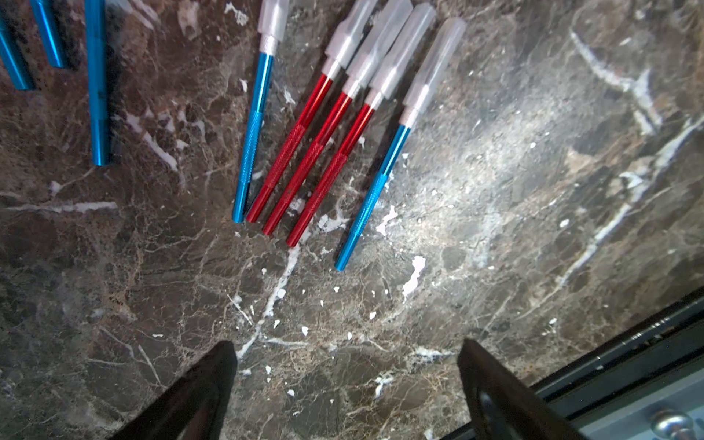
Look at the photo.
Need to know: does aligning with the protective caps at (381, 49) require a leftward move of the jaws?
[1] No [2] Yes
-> [1] No
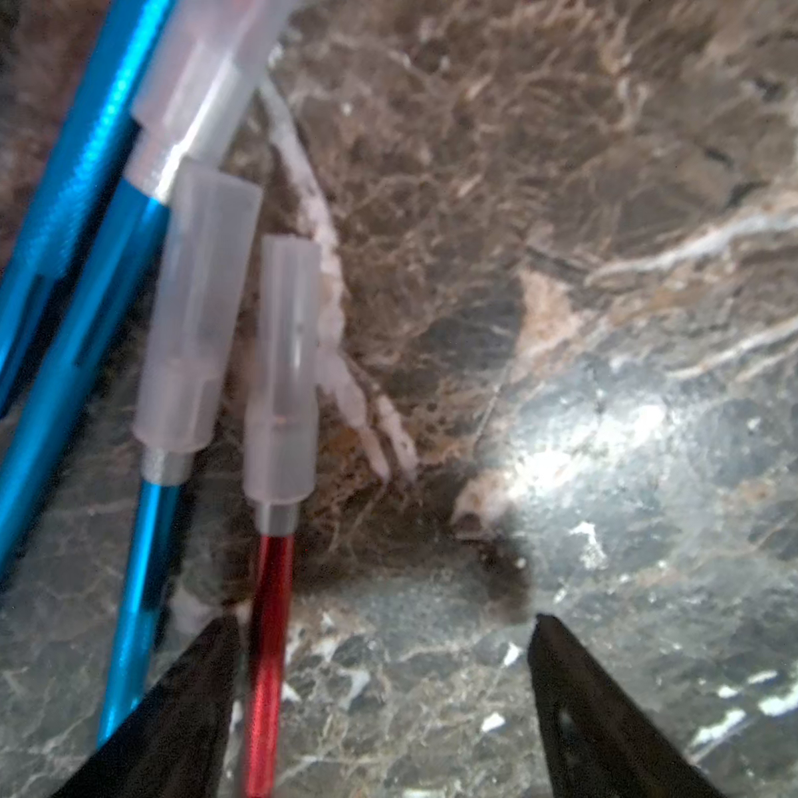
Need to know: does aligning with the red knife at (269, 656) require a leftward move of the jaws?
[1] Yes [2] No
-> [1] Yes
